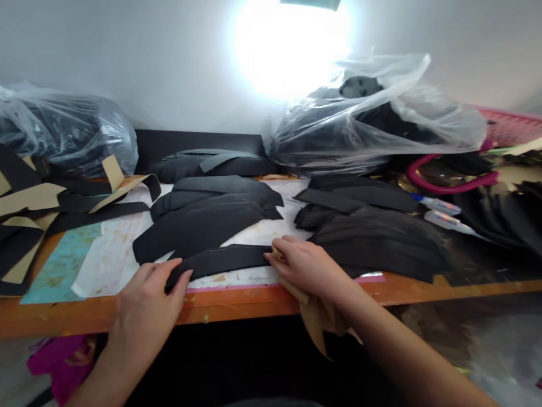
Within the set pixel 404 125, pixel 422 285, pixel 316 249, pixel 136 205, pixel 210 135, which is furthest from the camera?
pixel 210 135

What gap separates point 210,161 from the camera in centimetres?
37.4

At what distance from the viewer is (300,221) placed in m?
0.356

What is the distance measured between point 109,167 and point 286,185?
0.375 meters

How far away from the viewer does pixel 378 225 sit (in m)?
0.364

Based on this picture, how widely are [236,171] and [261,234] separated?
0.653ft

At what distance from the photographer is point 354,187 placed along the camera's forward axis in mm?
400

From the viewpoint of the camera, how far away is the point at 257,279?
283 mm

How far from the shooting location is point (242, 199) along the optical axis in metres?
0.345

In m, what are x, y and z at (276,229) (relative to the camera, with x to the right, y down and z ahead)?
(0.009, 0.067, 0.352)

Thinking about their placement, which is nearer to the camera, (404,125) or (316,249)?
(316,249)

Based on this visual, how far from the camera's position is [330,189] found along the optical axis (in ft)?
1.289

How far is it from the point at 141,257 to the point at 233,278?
0.496ft

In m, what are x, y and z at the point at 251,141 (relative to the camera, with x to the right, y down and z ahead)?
(-0.064, -0.257, 0.546)

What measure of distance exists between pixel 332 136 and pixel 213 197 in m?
0.241

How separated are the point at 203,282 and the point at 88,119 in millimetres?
436

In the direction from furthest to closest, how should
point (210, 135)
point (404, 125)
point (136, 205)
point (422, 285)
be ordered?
point (210, 135)
point (404, 125)
point (422, 285)
point (136, 205)

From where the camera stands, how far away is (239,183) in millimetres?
370

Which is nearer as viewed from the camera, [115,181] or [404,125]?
[115,181]

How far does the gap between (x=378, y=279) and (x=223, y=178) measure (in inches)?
14.51

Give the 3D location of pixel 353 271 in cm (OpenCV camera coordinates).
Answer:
(13.5, 15.0, 32.8)

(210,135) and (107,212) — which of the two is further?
(210,135)

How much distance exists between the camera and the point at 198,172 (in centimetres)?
37.2
